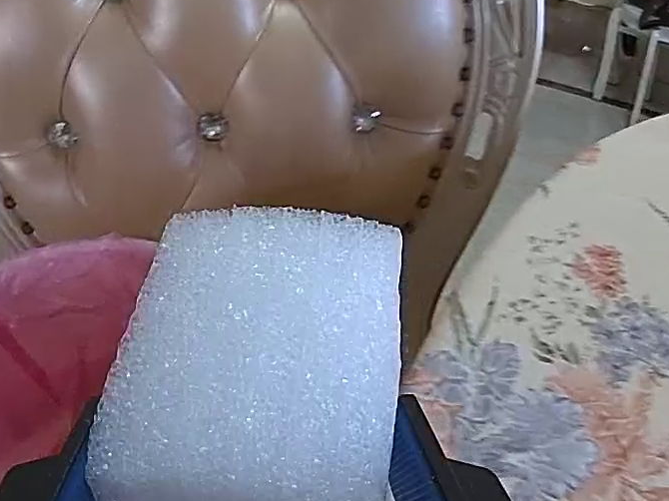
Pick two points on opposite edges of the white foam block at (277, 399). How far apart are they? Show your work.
Real size ≈ 5.0 cm
Edges: (110, 370), (395, 420)
Size in the image = √((395 - 110)² + (420 - 370)²) = 289 px
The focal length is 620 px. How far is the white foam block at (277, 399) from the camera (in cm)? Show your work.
Distance from the camera = focal length × real size / size in the image = 620 × 5.0 / 289 = 10.7 cm
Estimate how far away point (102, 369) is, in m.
0.36
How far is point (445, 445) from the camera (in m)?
0.26
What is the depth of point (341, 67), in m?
0.44
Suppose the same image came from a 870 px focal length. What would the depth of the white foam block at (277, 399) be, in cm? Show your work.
Distance from the camera = focal length × real size / size in the image = 870 × 5.0 / 289 = 15.1 cm
